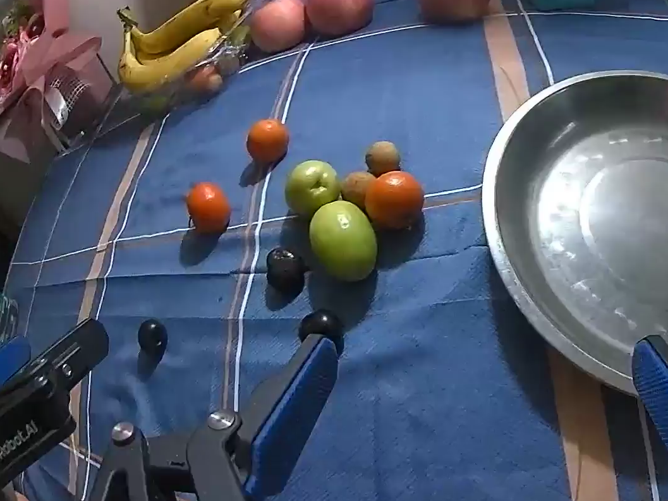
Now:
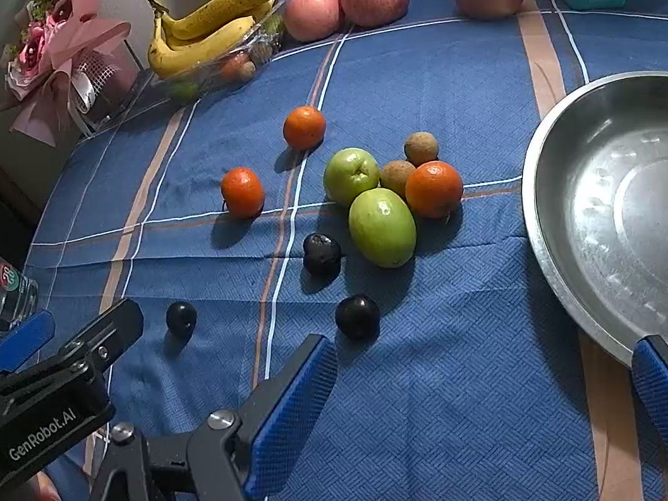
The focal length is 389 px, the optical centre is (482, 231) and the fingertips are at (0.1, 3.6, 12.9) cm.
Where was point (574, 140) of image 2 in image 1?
[537, 144]
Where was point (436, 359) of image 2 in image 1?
[400, 373]
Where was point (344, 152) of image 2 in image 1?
[304, 165]
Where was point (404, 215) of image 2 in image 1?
[363, 227]
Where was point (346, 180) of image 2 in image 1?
[306, 193]
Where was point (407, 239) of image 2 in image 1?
[368, 252]
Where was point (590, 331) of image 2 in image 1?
[554, 342]
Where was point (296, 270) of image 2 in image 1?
[261, 285]
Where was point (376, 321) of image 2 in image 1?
[339, 336]
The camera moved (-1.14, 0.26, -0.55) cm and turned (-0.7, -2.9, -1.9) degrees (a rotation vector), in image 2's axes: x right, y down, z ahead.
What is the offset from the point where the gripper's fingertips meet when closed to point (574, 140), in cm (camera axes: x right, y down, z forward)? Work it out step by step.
Same point in image 1: (537, 144)
Lens distortion: too large to triangulate
Depth ≈ 25.9 cm
Right of the camera ≈ 6.3 cm
Down from the camera ≈ -6.3 cm
From the fingertips = (right, down, depth) − fingertips = (6.3, -6.3, 25.9) − (0.1, 3.6, 12.9) = (6.2, -9.9, 13.0) cm
If I closed now, would that point be between the fingertips? no
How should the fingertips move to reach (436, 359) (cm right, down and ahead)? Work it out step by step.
Same point in image 1: (400, 373)
Lens distortion: too large to triangulate
Depth ≈ 21.0 cm
Right of the camera ≈ -2.6 cm
Down from the camera ≈ 7.2 cm
From the fingertips = (right, down, depth) − fingertips = (-2.6, 7.2, 21.0) − (0.1, 3.6, 12.9) = (-2.7, 3.6, 8.1) cm
If I closed now, would that point be between the fingertips? no
